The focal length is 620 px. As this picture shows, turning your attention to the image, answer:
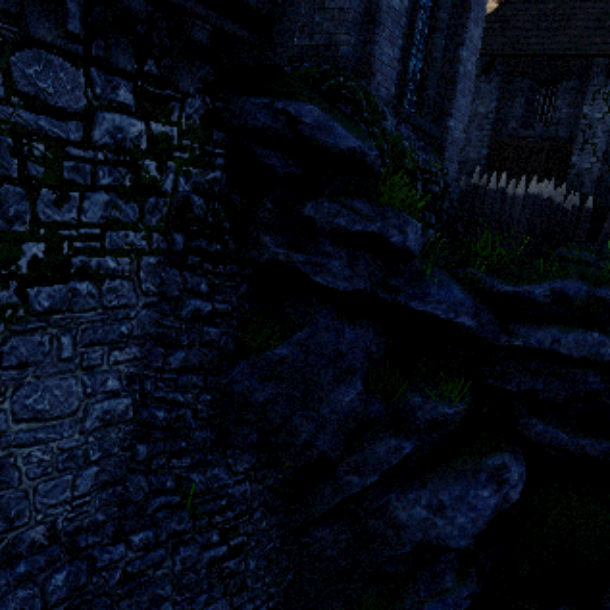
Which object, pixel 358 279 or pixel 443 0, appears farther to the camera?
pixel 443 0

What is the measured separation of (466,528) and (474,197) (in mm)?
9122

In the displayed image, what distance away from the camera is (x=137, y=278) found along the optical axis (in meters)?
8.67

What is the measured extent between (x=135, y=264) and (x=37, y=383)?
200cm

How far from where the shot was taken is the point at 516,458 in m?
12.3

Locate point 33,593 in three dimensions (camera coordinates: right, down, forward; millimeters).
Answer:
(-3405, 3662, 7577)

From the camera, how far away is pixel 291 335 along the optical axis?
10.7 m

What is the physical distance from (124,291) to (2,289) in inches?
63.9

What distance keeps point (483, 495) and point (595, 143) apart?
530 inches

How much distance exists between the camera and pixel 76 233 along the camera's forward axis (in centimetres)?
783

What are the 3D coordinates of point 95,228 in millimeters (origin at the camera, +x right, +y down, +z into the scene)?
(-2516, -857, 8037)

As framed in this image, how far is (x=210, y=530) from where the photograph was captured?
10094mm

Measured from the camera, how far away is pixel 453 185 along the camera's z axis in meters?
16.0

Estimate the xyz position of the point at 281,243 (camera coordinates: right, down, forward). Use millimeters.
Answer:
(-321, -895, 10143)

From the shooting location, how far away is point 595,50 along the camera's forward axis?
19832 millimetres

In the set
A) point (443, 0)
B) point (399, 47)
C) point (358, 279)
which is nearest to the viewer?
point (358, 279)

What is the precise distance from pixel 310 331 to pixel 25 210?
16.1ft

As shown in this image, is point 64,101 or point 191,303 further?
point 191,303

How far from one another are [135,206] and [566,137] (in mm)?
16789

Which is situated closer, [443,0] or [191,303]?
[191,303]

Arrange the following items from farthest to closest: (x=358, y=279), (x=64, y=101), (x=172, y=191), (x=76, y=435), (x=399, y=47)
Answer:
(x=399, y=47) > (x=358, y=279) > (x=172, y=191) > (x=76, y=435) > (x=64, y=101)

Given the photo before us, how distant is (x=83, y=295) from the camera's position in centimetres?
803

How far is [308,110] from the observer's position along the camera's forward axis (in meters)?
9.52
